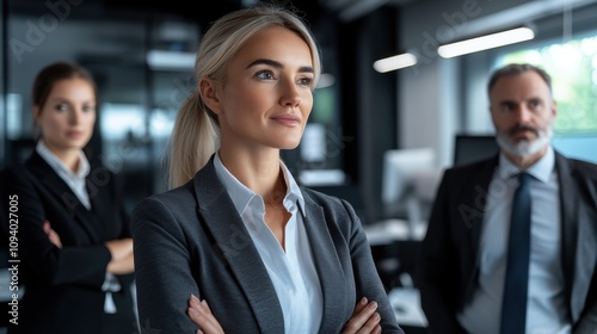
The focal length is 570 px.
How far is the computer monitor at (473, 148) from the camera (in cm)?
344.7
